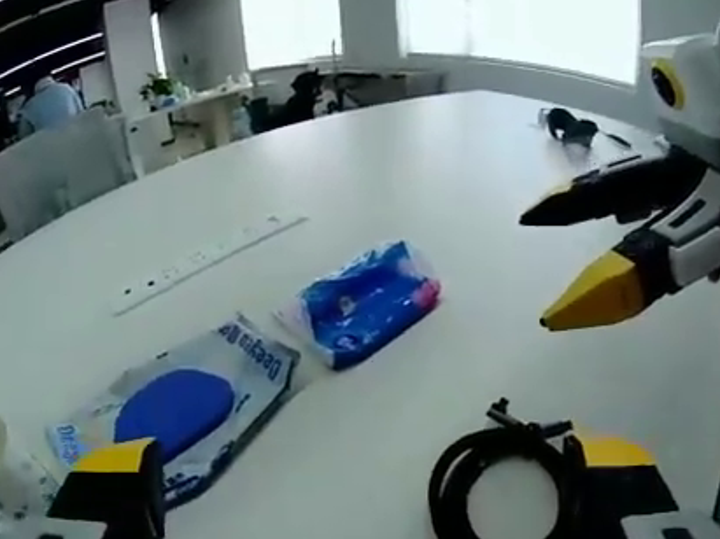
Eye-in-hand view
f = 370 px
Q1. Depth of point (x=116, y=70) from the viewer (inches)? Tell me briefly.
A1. Point (x=116, y=70) lies at roughly 155.5 in from the camera.

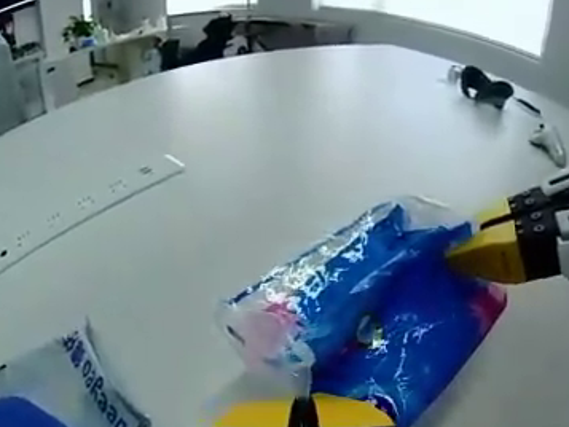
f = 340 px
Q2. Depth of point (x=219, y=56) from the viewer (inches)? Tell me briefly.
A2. Point (x=219, y=56) lies at roughly 89.6 in from the camera.

